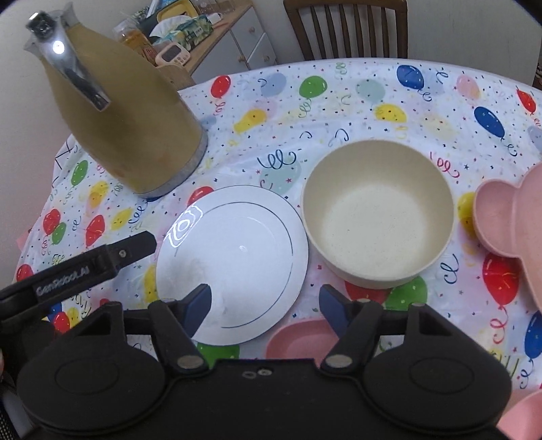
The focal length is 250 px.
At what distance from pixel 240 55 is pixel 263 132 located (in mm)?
544

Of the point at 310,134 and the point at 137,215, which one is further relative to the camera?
the point at 137,215

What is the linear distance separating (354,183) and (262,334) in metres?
0.15

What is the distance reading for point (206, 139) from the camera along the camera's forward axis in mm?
332

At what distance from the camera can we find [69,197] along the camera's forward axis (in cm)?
34.8

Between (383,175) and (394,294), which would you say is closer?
(394,294)

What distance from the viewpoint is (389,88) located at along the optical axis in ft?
0.88

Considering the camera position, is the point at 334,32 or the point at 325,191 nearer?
the point at 325,191

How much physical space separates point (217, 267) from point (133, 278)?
109 millimetres

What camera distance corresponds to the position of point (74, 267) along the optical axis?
0.11 metres

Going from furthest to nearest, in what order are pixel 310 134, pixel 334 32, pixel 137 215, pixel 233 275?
pixel 334 32 > pixel 137 215 > pixel 310 134 > pixel 233 275

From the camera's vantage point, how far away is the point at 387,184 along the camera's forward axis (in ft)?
0.66

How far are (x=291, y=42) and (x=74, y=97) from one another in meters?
0.98

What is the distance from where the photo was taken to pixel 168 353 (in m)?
0.06

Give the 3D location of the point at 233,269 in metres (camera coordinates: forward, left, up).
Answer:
(0.235, 0.030, -0.037)

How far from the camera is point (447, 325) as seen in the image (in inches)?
2.63

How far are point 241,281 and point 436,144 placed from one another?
9.77 inches

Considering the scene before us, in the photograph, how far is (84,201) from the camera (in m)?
0.34

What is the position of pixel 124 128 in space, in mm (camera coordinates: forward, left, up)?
(229, 154, 111)

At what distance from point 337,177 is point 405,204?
0.221ft

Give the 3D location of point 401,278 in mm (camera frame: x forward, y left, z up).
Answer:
(133, -81, -29)

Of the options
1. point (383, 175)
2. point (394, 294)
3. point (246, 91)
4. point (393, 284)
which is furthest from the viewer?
point (246, 91)

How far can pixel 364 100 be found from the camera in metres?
0.27
